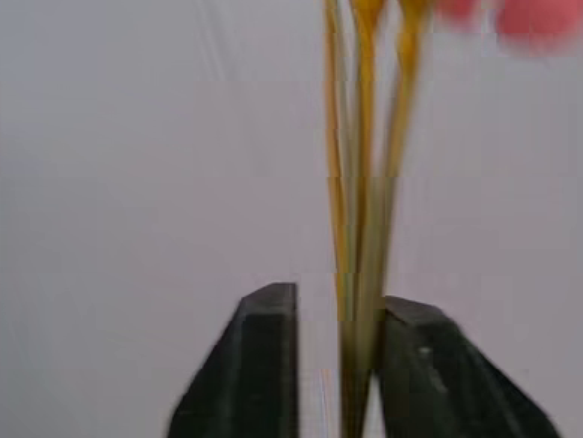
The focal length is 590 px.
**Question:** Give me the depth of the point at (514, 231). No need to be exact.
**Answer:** It's roughly 0.52 m from the lens.

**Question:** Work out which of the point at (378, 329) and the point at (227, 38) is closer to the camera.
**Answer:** The point at (378, 329), by the look of it.

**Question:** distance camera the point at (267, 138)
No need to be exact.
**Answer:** That's 0.63 m.

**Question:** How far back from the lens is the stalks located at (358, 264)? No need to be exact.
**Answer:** It's roughly 0.10 m from the lens.

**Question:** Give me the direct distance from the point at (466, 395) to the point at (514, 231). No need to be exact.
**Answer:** Estimated: 0.49 m.

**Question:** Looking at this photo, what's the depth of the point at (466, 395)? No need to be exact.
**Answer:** Looks like 0.07 m.

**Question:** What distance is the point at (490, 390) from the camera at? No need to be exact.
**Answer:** Close to 0.07 m.

